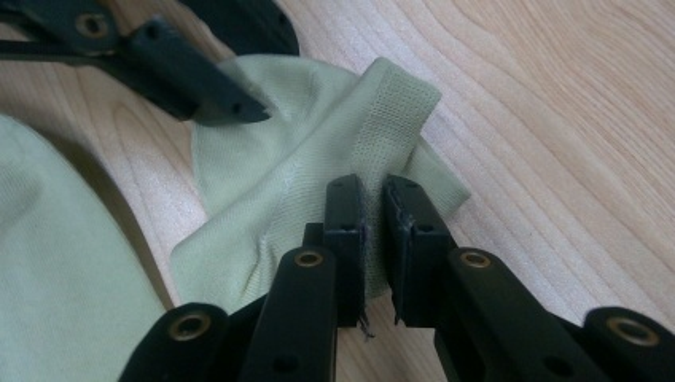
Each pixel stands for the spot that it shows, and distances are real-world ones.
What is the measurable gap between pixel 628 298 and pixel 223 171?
134mm

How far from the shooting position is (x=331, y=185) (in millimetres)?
87

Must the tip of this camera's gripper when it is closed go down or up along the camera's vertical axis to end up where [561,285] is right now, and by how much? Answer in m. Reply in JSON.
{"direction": "down", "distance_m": 0.024}

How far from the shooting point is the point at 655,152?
12.1cm

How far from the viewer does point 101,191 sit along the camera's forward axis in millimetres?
117

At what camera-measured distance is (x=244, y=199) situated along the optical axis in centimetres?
9.1

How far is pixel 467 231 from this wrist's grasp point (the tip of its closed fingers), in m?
0.035

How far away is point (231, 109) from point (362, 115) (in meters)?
0.039

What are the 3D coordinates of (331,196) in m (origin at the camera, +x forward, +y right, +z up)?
(0.083, -0.001, -0.001)

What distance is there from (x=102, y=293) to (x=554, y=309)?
14.3cm

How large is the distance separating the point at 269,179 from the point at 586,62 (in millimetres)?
125

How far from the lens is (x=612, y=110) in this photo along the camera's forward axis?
4.88 inches

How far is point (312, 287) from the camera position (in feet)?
0.196

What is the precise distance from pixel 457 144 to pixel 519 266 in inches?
1.79

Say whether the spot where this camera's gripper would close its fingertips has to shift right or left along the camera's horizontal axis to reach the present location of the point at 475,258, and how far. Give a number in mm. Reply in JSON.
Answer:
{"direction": "right", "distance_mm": 19}

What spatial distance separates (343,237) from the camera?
7.1cm

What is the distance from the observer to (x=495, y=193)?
0.385ft

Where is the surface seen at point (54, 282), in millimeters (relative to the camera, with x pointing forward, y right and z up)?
(108, -89, -29)

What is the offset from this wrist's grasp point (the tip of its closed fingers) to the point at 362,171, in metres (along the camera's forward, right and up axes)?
(-0.022, -0.002, 0.012)

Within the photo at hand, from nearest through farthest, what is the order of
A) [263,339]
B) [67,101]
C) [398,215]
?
1. [263,339]
2. [398,215]
3. [67,101]

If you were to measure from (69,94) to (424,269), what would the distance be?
136 mm

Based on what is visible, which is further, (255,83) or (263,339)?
(255,83)

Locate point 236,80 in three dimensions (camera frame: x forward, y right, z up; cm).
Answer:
(10.2, -3.0, 3.3)

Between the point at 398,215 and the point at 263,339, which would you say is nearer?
the point at 263,339

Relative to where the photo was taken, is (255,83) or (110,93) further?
(110,93)

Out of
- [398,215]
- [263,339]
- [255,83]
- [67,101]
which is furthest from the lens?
[67,101]

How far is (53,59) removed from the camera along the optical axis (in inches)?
2.91
